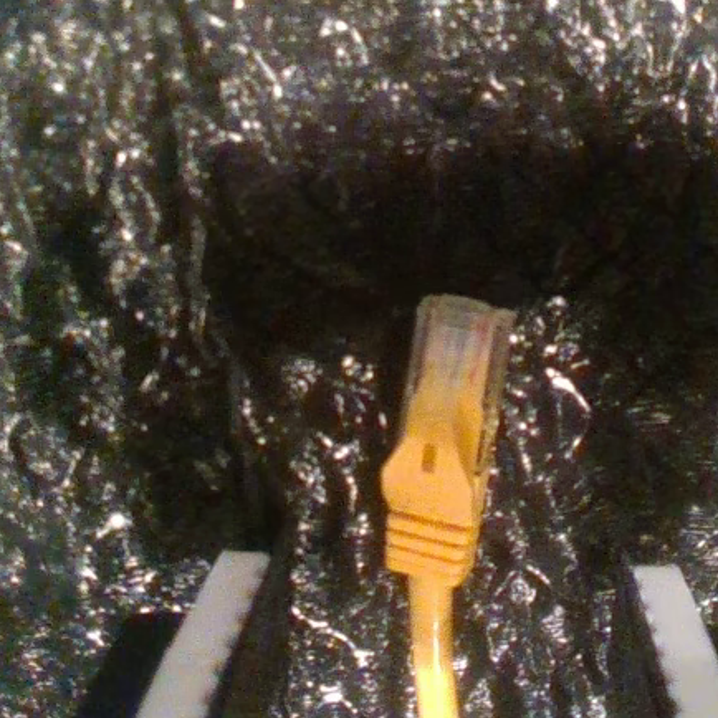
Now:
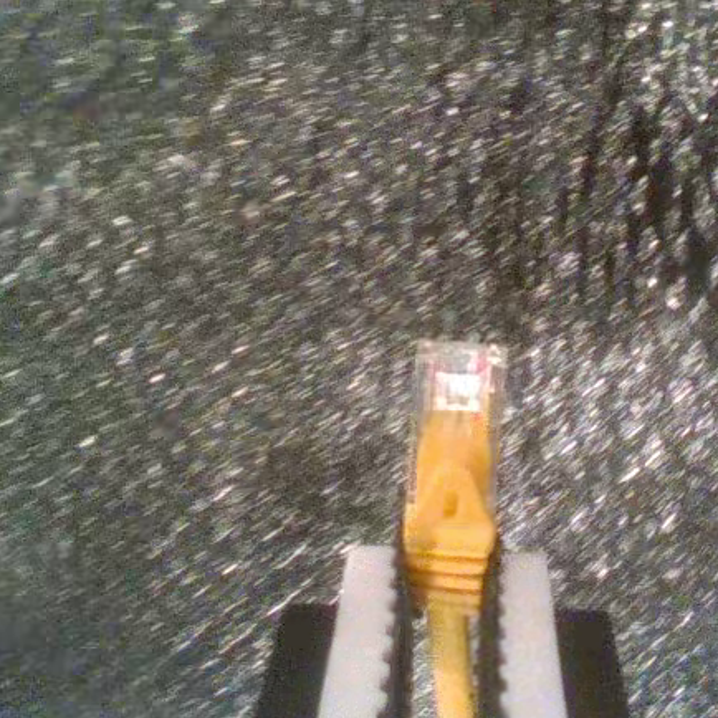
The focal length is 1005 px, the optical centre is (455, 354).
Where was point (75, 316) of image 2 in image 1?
out of view
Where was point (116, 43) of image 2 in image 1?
out of view
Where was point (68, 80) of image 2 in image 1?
out of view
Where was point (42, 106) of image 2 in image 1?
out of view
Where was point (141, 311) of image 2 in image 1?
out of view
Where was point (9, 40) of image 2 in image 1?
out of view
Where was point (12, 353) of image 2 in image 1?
out of view
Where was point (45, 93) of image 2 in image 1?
out of view
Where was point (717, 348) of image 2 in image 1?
out of view
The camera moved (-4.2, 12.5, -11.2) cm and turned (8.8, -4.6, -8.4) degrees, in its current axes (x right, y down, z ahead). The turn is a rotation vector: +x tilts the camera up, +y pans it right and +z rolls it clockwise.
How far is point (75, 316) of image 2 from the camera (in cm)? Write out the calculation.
In image 1: out of view, so can't triangulate
Depth ≈ 27.2 cm
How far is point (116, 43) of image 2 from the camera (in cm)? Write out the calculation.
In image 1: out of view, so can't triangulate
Depth ≈ 25.2 cm
